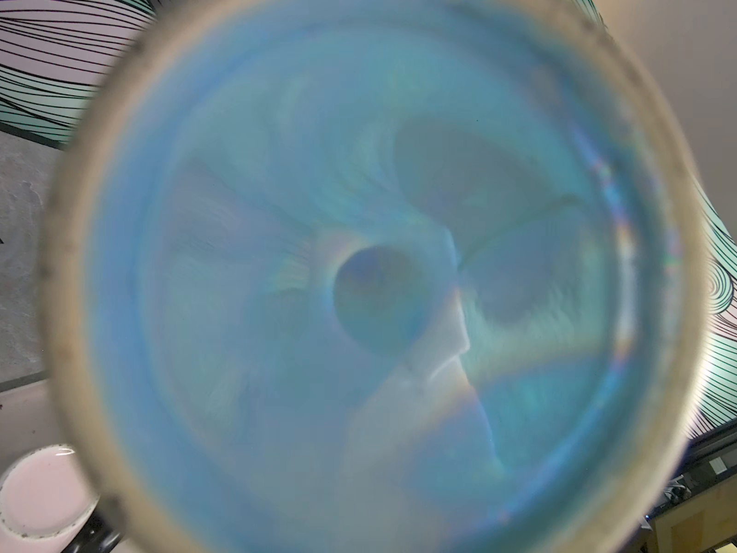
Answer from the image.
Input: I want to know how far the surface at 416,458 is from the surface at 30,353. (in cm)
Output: 39.3 centimetres
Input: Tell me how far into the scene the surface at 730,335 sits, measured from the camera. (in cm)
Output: 58.5 centimetres.
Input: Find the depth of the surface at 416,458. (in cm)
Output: Roughly 14.9 centimetres.
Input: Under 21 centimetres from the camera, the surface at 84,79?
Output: No
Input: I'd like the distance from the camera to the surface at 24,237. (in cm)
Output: It's about 38.5 centimetres away.
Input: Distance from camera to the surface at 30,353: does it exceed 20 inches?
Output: No
